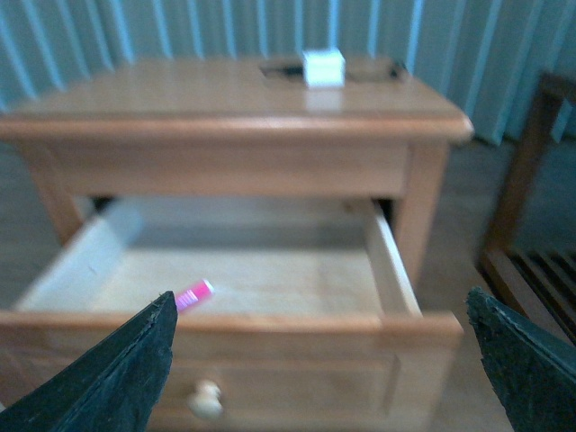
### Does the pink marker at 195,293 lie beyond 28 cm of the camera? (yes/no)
yes

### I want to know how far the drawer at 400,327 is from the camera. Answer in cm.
24.1 cm

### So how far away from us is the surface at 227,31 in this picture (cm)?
144.5 cm

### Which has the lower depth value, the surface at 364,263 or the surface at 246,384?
the surface at 246,384

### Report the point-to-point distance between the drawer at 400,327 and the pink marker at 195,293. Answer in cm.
26.1 cm

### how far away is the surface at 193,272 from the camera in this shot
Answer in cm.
46.1 cm

